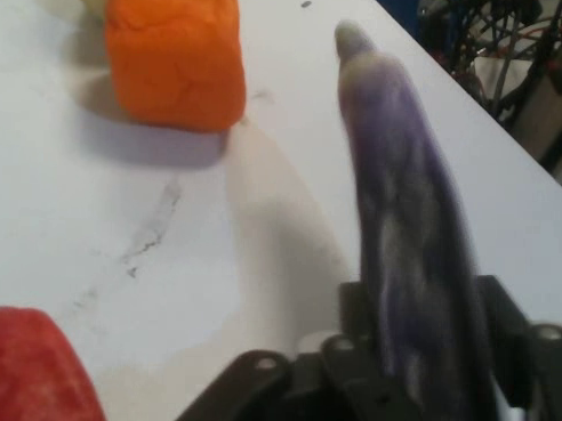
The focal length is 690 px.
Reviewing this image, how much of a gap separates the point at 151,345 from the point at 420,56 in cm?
22.7

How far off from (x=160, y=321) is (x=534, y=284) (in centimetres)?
15.3

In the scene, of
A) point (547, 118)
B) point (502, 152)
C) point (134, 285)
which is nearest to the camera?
point (134, 285)

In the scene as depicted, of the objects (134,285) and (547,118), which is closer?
(134,285)

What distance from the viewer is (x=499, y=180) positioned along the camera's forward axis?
0.32 m

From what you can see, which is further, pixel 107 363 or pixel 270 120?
pixel 270 120

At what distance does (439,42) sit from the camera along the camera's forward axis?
0.74 m

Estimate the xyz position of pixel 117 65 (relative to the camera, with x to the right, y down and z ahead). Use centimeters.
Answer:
(-6.1, -5.4, 25.9)

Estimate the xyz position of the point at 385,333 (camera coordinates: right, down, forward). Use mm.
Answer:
(25, 29, 162)

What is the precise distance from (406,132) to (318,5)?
219 millimetres

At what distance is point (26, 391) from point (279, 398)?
5.4 centimetres

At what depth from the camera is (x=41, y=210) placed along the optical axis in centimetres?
25.1

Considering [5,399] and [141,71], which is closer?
[5,399]

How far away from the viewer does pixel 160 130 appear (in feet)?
0.95

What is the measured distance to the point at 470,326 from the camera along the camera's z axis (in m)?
0.16

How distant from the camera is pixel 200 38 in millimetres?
253

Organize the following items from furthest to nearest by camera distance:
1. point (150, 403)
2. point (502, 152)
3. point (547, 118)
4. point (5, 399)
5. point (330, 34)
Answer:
point (547, 118), point (330, 34), point (502, 152), point (150, 403), point (5, 399)

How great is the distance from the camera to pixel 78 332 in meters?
0.22

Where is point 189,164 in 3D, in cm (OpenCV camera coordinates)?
(-3.7, -1.9, 28.2)

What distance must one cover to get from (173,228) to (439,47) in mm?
561

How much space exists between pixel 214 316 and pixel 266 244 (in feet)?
0.13

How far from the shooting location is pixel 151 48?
0.832ft

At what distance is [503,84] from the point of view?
686 millimetres
